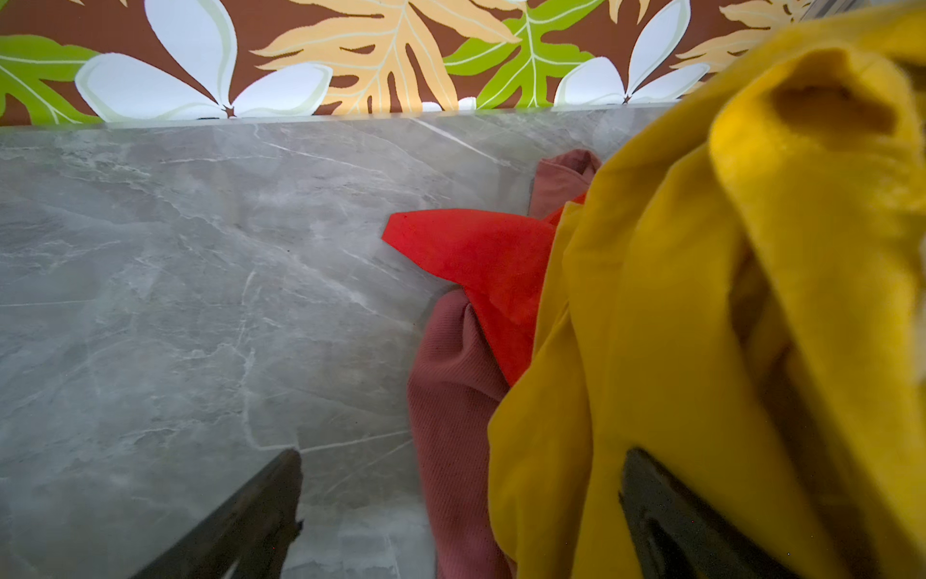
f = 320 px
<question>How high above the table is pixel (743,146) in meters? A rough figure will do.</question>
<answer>0.18</answer>
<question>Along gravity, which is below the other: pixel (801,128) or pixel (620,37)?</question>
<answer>pixel (620,37)</answer>
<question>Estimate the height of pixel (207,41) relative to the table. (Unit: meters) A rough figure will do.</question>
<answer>0.05</answer>
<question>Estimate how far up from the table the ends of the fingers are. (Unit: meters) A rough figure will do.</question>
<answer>0.11</answer>
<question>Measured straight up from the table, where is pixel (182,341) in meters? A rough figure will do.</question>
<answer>0.00</answer>
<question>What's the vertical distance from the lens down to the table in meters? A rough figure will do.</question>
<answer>0.22</answer>
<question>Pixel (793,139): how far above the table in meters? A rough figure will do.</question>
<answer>0.18</answer>
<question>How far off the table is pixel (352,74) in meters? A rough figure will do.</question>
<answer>0.02</answer>
